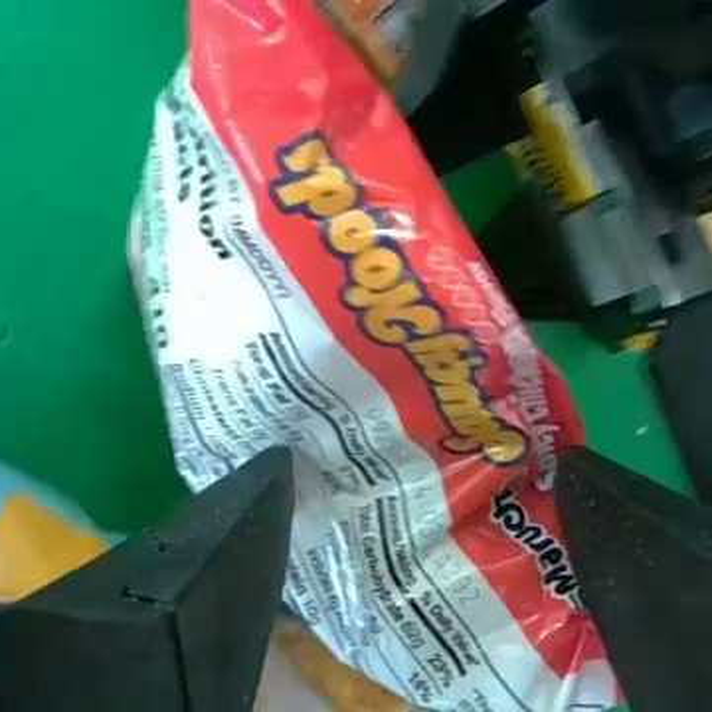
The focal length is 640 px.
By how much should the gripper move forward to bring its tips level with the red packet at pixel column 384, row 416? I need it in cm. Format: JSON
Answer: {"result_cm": 0.7}
